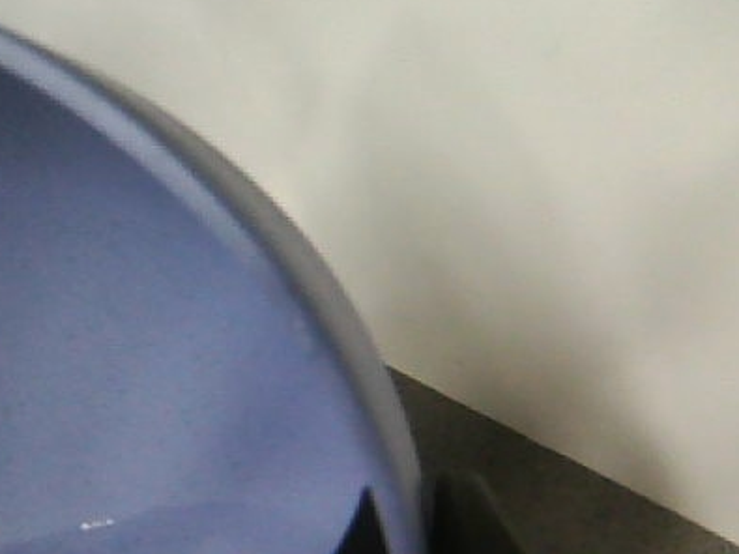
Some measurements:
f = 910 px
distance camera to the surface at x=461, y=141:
37 centimetres.
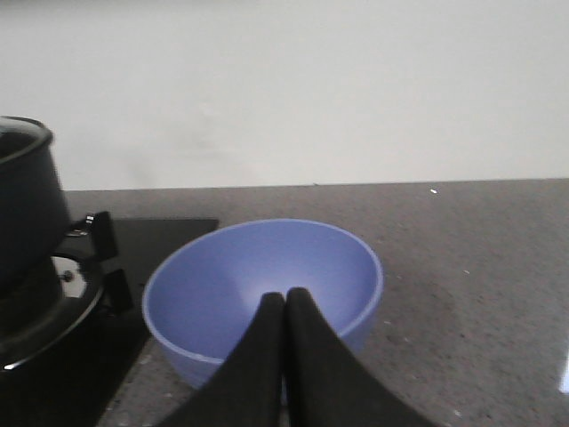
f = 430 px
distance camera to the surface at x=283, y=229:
34 centimetres.
